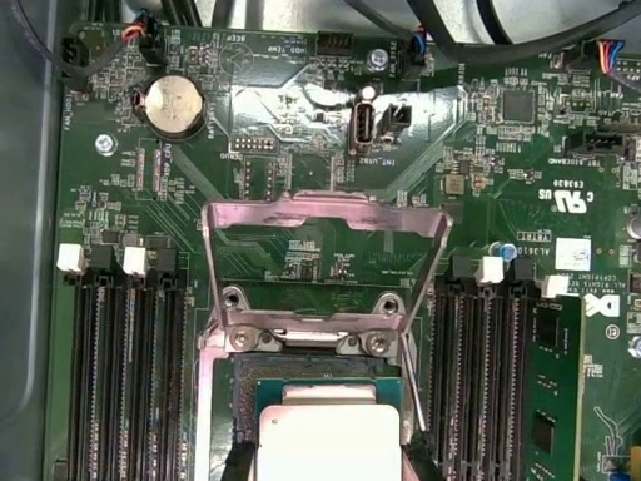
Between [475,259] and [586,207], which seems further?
[586,207]

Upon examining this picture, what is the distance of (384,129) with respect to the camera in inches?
7.13

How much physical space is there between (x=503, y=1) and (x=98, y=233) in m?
0.180

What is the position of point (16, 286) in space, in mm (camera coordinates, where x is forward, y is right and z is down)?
(153, -97, 15)

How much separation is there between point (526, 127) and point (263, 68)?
0.099 m

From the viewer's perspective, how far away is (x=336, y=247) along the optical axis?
0.179 m

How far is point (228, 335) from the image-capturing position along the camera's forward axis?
16.9 centimetres

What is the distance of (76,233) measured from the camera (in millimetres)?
172

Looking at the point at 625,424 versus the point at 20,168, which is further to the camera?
the point at 625,424

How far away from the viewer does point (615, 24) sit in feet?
0.581

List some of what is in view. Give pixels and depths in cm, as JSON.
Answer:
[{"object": "motherboard socket", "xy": [246, 381], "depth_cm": 16.0}, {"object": "cpu", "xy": [328, 472], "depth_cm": 14.7}]

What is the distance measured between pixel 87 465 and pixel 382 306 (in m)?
0.118

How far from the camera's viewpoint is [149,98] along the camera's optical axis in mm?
171

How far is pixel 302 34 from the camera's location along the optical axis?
0.182 m

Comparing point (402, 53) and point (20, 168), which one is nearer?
point (20, 168)

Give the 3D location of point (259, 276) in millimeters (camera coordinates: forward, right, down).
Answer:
(176, -22, 13)

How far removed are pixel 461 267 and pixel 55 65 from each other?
146 millimetres

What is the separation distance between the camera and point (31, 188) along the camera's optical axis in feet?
0.529
